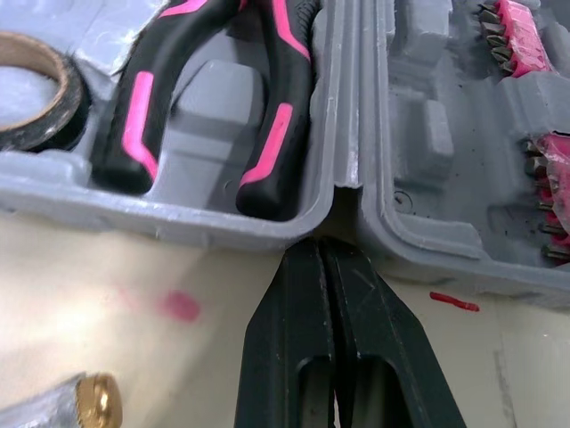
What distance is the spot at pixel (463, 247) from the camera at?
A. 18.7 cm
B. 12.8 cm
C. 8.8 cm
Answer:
C
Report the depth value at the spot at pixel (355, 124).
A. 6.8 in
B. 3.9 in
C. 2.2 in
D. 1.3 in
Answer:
B
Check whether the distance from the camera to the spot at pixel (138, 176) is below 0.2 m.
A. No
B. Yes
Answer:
B
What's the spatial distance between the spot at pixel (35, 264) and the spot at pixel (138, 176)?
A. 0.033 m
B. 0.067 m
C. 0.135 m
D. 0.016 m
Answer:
A
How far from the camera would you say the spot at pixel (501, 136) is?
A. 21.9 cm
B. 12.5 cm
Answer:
B
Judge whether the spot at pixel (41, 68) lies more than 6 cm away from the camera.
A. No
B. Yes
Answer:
B
